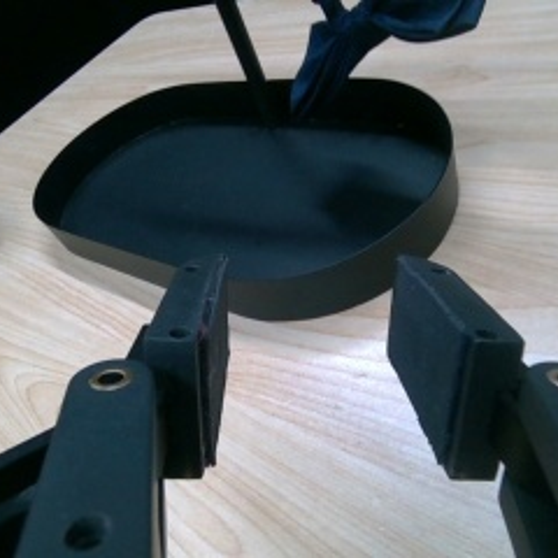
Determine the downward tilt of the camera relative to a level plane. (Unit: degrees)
43 degrees
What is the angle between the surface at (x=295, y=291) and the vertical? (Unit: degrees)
3 degrees
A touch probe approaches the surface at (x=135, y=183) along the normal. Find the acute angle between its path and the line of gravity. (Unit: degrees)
1 degree
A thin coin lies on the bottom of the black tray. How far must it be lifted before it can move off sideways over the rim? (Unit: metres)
0.027 m
